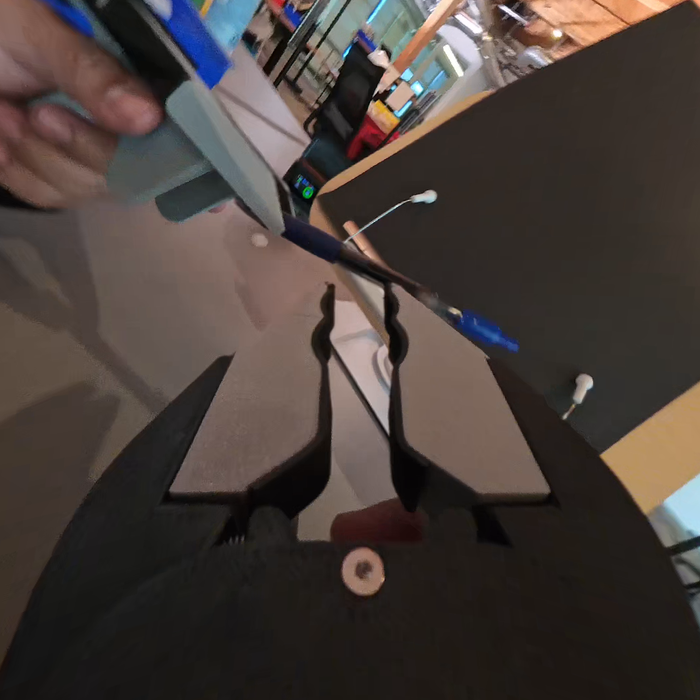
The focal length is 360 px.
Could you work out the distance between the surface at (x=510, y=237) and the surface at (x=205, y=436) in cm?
28.5 cm
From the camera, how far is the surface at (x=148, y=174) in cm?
15.1 cm
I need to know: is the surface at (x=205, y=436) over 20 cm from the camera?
no
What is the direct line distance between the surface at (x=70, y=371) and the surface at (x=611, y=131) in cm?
43.8 cm
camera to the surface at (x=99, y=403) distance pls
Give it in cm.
18.8 cm
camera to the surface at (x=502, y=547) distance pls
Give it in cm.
5.5 cm
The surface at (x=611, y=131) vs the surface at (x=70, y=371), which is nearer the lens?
the surface at (x=70, y=371)
